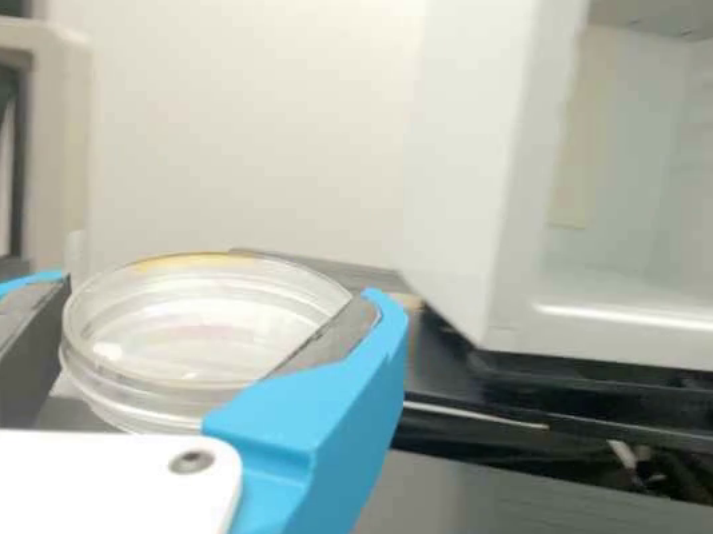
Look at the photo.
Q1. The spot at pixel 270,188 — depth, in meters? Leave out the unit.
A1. 1.057

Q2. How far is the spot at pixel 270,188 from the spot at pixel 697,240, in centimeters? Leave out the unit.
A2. 68.9

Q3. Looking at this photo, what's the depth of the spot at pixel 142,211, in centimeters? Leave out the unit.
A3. 108.2

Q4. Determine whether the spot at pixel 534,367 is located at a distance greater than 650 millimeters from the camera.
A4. no

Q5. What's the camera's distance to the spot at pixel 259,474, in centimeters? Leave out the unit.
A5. 7.0

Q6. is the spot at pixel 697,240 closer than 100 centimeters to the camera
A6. yes

